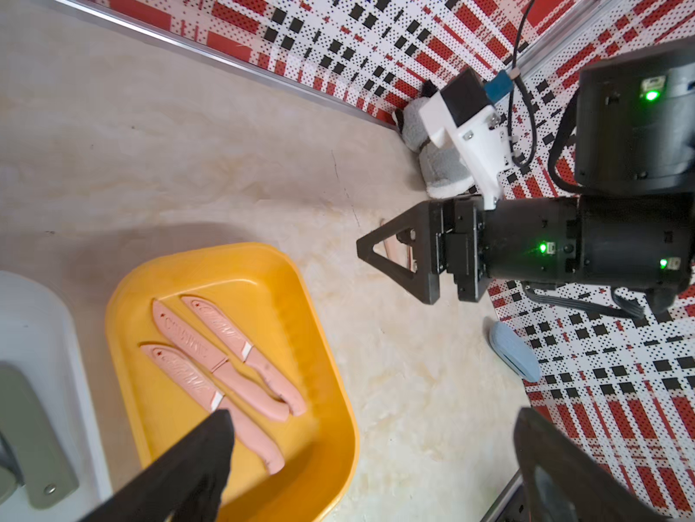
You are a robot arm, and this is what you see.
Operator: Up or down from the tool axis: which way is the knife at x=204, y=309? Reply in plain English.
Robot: For pointing at the knife at x=204, y=309, the required vertical shift in the end effector's frame is down.
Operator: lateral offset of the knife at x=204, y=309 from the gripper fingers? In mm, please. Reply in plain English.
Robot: For the knife at x=204, y=309: 175 mm to the left.
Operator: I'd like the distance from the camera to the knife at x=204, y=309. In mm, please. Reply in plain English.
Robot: I'd say 307 mm.
